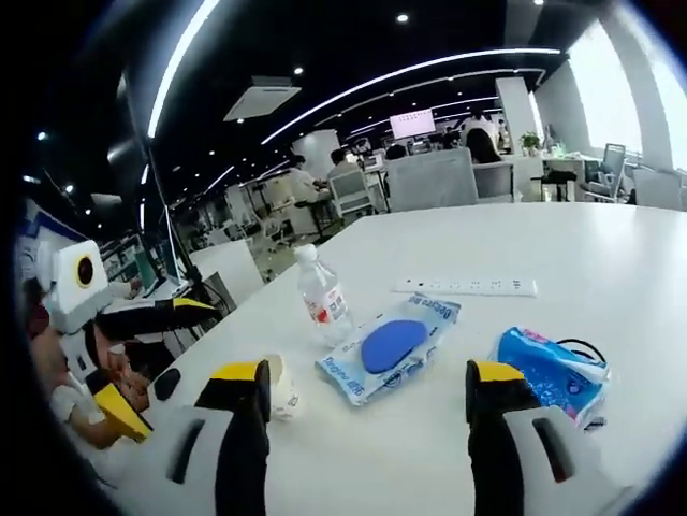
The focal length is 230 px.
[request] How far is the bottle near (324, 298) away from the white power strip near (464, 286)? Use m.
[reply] 0.284 meters
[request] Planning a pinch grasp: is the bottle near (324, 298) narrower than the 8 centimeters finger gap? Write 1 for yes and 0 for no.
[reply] 1
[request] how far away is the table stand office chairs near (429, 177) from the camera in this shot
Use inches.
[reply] 43.2 inches
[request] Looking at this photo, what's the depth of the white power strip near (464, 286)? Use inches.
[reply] 16.9 inches
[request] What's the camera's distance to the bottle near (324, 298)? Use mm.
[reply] 327 millimeters
